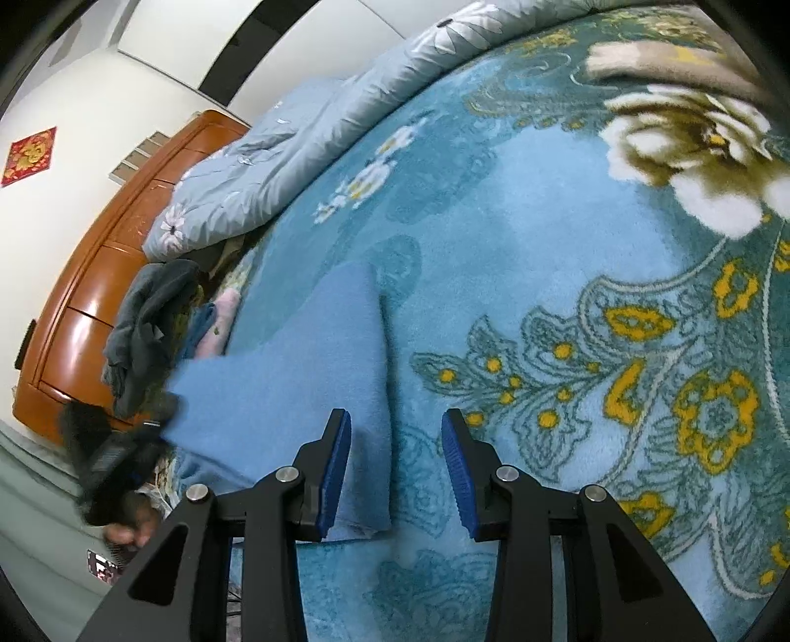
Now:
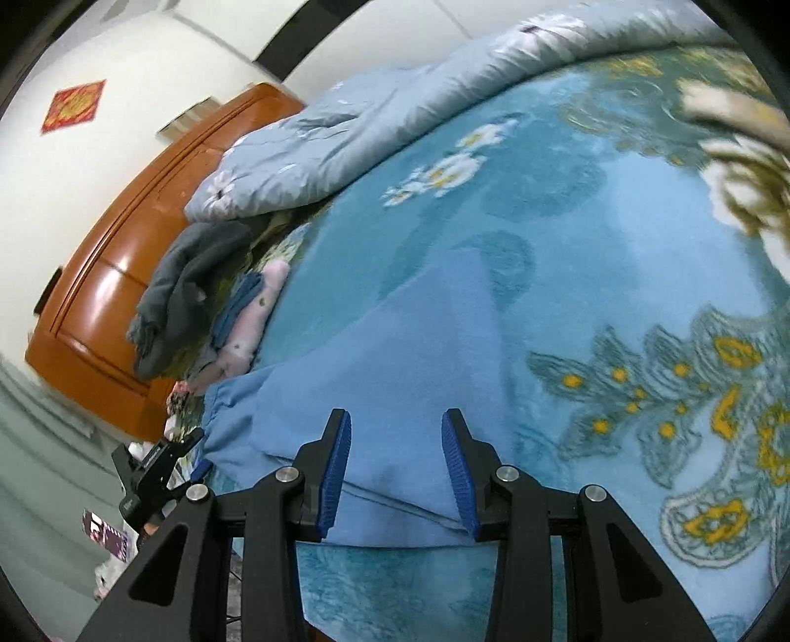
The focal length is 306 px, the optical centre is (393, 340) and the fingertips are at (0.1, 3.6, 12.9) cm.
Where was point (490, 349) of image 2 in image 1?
[370, 353]
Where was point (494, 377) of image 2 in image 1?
[374, 379]
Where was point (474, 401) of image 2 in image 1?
[356, 404]
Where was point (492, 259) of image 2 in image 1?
[387, 264]
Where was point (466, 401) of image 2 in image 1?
[350, 404]
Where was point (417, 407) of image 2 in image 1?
[312, 414]
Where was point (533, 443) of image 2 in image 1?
[414, 440]
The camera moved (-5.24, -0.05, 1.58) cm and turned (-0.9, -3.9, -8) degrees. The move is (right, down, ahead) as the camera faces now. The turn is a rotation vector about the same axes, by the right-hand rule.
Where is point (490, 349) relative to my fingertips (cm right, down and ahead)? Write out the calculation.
Match in image 1: (370, 353)
Lens distortion: small
Corrected for the turn = (370, 353) rotated by (0.9, 3.9, 8) degrees = (390, 346)
Disparity in x = 390 - 490 = -100 px
Pixels from centre = 390 - 393 = -3 px
Depth = (focal length × move right - pixels from centre × move ahead) / disparity = (306 × (-5.24) - (-3) × 1.58) / (-100) = (-1603.44 - (-4.74)) / (-100) = -1598.7 / (-100) = 16.0 cm
Right of the camera = (x - centre x) × depth / focal length = (490 - 393) × 16.0 / 306 = 5.1 cm
Down from the camera = (y - centre y) × depth / focal length = (349 - 340) × 16.0 / 306 = 0.5 cm
Offset = (right, down, depth) - fingertips = (5.1, 0.5, 16.0) - (0.1, 3.6, 12.9) = (5.0, -3.1, 3.1) cm
Between the fingers? no
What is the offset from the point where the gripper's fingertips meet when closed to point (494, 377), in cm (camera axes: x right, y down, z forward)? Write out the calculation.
Match in image 1: (374, 379)
Lens distortion: small
Corrected for the turn = (374, 379) rotated by (0.9, 3.9, 8) degrees = (390, 372)
Disparity in x = 390 - 494 = -104 px
Pixels from centre = 390 - 393 = -3 px
Depth = (focal length × move right - pixels from centre × move ahead) / disparity = (306 × (-5.24) - (-3) × 1.58) / (-104) = (-1603.44 - (-4.74)) / (-104) = -1598.7 / (-104) = 15.4 cm
Right of the camera ≈ 5.3 cm
Down from the camera ≈ 1.9 cm
Offset = (right, down, depth) - fingertips = (5.3, 1.9, 15.4) - (0.1, 3.6, 12.9) = (5.2, -1.7, 2.5) cm
Between the fingers? no
